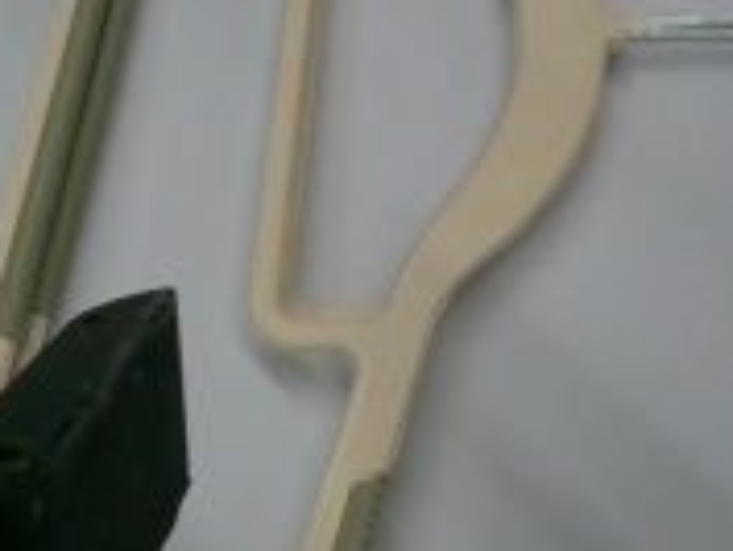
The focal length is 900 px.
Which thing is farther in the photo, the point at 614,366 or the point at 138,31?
the point at 138,31

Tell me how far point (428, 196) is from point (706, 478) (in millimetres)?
79

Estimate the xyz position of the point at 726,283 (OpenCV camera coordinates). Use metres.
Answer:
(0.071, 0.002, 0.174)

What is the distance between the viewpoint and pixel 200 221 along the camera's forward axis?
7.78 inches

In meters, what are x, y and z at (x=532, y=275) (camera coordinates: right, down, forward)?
(0.033, 0.000, 0.181)

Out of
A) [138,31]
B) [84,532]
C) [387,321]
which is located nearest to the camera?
[84,532]

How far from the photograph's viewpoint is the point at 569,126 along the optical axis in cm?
19.3

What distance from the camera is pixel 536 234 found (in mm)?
185

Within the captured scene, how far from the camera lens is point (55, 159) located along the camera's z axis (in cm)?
20.0

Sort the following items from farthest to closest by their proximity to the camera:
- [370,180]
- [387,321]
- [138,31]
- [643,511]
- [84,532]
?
[138,31]
[370,180]
[387,321]
[643,511]
[84,532]

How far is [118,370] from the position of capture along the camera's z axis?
8.3 centimetres

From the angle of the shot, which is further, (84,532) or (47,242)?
(47,242)

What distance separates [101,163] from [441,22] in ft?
0.282

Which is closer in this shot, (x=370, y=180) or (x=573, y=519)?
(x=573, y=519)

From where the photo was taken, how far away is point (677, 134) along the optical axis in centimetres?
19.2

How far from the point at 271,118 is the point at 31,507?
151 mm

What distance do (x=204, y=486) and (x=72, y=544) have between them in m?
0.100

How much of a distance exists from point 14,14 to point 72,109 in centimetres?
4.8

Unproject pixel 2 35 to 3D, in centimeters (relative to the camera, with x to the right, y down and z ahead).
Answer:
(-9.3, -6.1, 23.3)

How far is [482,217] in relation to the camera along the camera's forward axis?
0.608ft

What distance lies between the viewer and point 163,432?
0.094 metres

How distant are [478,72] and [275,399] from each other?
0.089 meters

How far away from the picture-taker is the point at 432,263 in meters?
0.182
